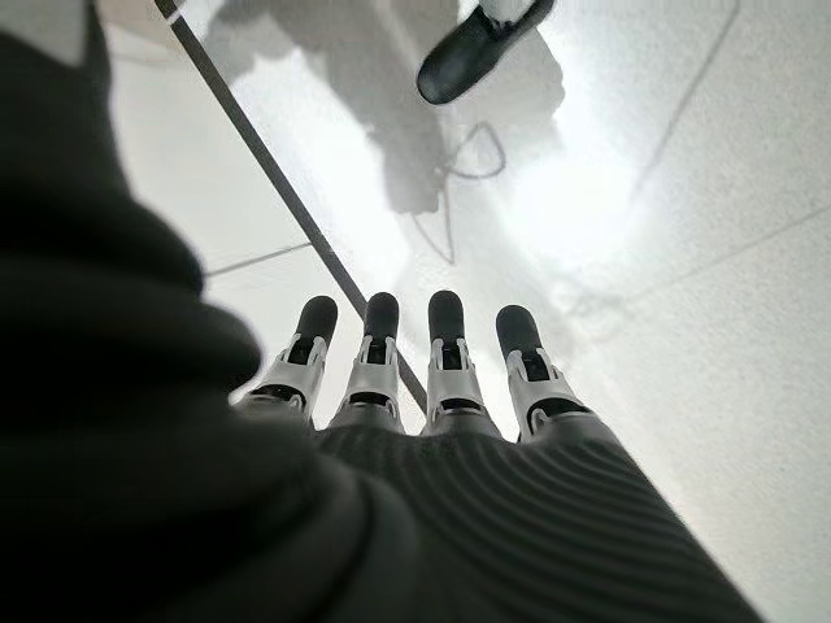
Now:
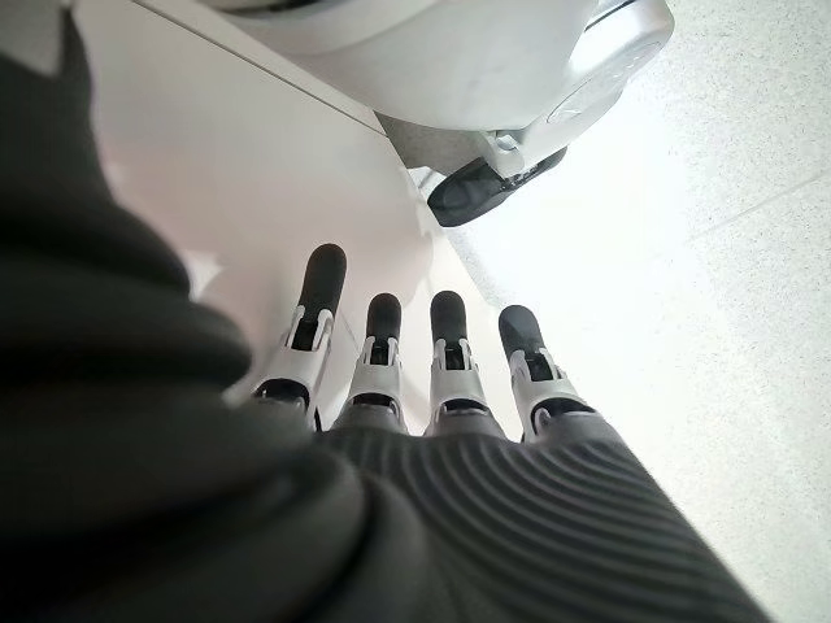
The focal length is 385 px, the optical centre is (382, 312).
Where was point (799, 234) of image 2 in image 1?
[705, 303]
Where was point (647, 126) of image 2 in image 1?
[555, 209]
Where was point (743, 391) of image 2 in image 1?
[662, 442]
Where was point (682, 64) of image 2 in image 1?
[583, 153]
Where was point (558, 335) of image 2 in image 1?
[493, 389]
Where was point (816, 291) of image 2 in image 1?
[725, 354]
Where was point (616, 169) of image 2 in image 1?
[530, 246]
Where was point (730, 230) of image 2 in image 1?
[638, 299]
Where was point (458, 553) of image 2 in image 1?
on the gripper
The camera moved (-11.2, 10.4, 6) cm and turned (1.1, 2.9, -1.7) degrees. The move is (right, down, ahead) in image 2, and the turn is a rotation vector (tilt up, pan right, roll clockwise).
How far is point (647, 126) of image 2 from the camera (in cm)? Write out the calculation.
Same point in image 1: (555, 209)
Lens distortion: small
Without the rotation = (555, 209) rotated by (-1.1, -2.9, 1.7) degrees = (534, 224)
Parallax in x = 534 - 647 = -113 px
Pixels from centre = 534 - 382 = 152 px
Depth = (focal length · move right - pixels from centre · move ahead) / parallax = (385 · (-11.2) - 152 · 6) / (-113) = (-4312 - 912) / (-113) = -5224 / (-113) = 46.2 cm
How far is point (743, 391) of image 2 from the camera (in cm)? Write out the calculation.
Same point in image 1: (662, 442)
Lens distortion: small
Without the rotation = (662, 442) rotated by (-1.1, -2.9, 1.7) degrees = (631, 453)
Parallax in x = 631 - 743 = -112 px
Pixels from centre = 631 - 382 = 249 px
Depth = (focal length · move right - pixels from centre · move ahead) / parallax = (385 · (-11.2) - 249 · 6) / (-112) = (-4312 - 1494) / (-112) = -5806 / (-112) = 51.8 cm
